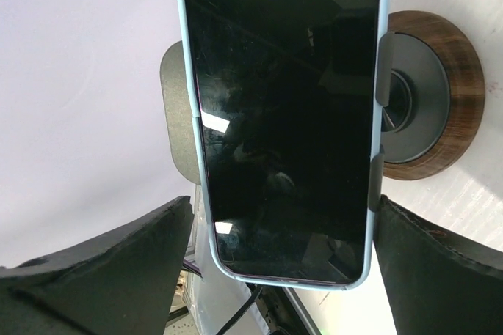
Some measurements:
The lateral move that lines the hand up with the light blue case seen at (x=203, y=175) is 3.5 cm left.
